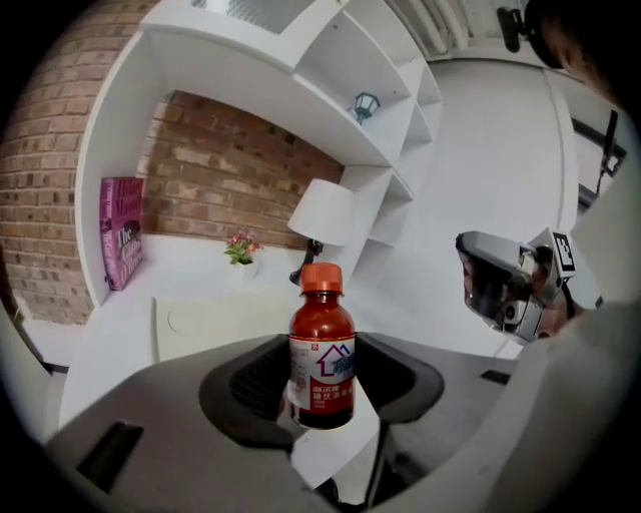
### What does the lid at (322, 277) measure lengthwise?
In the real world, the longest dimension of the lid at (322, 277) is about 3.0 centimeters.

### will need to grip the lid at (322, 277), how wide is it
The real width of the lid at (322, 277) is roughly 2.0 centimeters.

